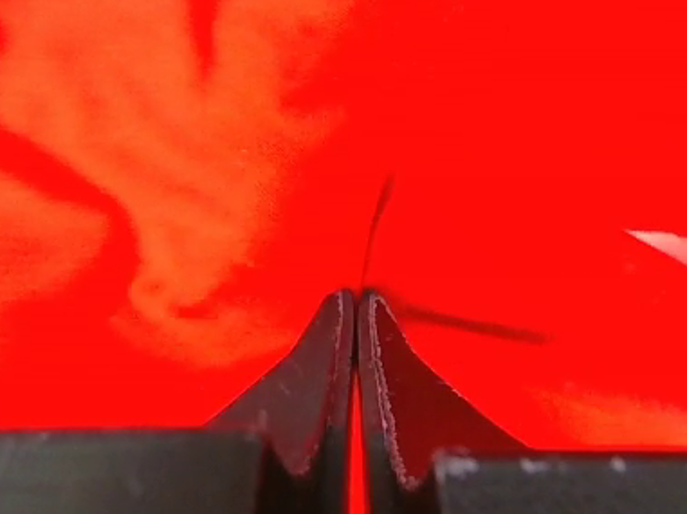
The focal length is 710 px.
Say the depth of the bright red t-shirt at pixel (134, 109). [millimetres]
About 169 millimetres.
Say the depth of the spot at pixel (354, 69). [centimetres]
About 16.8 centimetres.
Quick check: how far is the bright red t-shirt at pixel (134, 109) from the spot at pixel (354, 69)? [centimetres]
About 5.3 centimetres.
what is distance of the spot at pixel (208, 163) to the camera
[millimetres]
About 170 millimetres.
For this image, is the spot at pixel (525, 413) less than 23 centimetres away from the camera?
Yes.
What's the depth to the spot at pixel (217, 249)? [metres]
About 0.172 metres.
